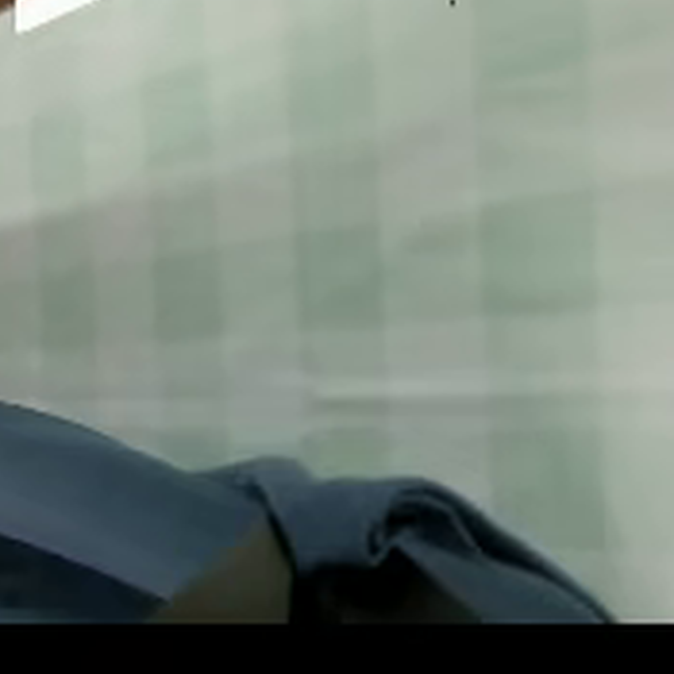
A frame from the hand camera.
How far back from the lens is the point at (x=259, y=429) (millimeters)? Just the number.
Answer: 360
Taking depth into account, what's the distance between the point at (x=298, y=175) and the point at (x=333, y=371) (millimeters)? Just the number.
Answer: 77
Work out how far the point at (x=333, y=371) is from the camera's viewpoint. (Unit: millimeters) Just the number.
Answer: 339
